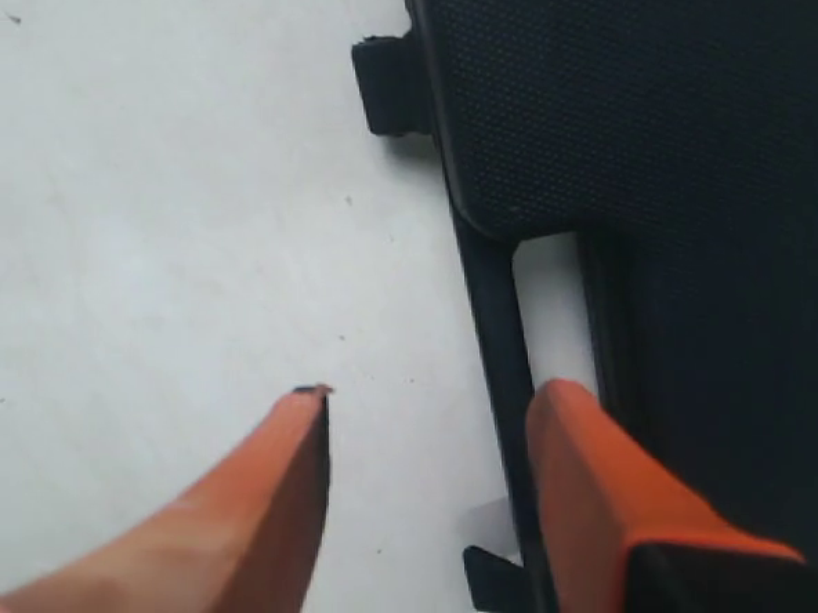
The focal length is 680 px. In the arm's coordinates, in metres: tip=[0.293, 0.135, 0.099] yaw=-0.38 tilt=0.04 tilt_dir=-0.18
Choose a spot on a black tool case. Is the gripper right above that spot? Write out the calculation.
Black tool case: pixel (668, 105)
Going straight down, the gripper lands at: (420, 231)
Gap right in the image ~ 0.059 m
Gap up in the image ~ 0.049 m
Image right, in the arm's axes = (cos(yaw), sin(yaw)) = (cos(-0.38), sin(-0.38)) = (0.929, -0.371)
Image up, in the arm's axes = (-sin(yaw), cos(yaw)) = (0.371, 0.929)
Move = gap right * image right + gap up * image up = 0.059 * (0.929, -0.371) + 0.049 * (0.371, 0.929) = (0.073, 0.024) m
Target = tip + move = (0.293, 0.135) + (0.073, 0.024) = (0.366, 0.159) m
Length of the move = sqrt(0.073**2 + 0.024**2) = 0.077 m
Lined up (within 0.02 m)? 0.077 >= 0.02, so no
